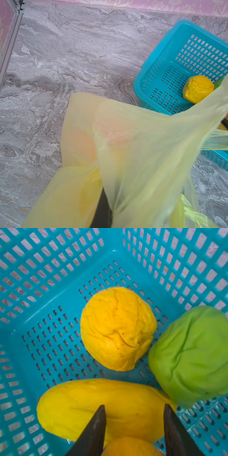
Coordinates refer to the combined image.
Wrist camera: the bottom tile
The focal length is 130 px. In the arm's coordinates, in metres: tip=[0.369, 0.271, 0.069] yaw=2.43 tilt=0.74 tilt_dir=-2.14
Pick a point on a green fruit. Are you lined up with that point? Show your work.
Green fruit: pixel (201, 354)
Going straight down, the gripper lands at: (131, 412)
Error right in the picture ≈ 0.047 m
Error up in the picture ≈ 0.037 m
Picture right, in the arm's axes = (cos(yaw), sin(yaw)) = (cos(2.43), sin(2.43)) = (-0.757, 0.653)
Picture up, in the arm's axes = (-sin(yaw), cos(yaw)) = (-0.653, -0.757)
Move = error right × picture right + error up × picture up = 0.047 × (-0.757, 0.653) + 0.037 × (-0.653, -0.757) = (-0.060, 0.003) m
Goal = tip + move = (0.369, 0.271) + (-0.060, 0.003) = (0.309, 0.274) m
Length of the move = √((-0.060)² + 0.003²) = 0.060 m
Lined up (within 0.02 m)? 0.060 ≥ 0.02, so no
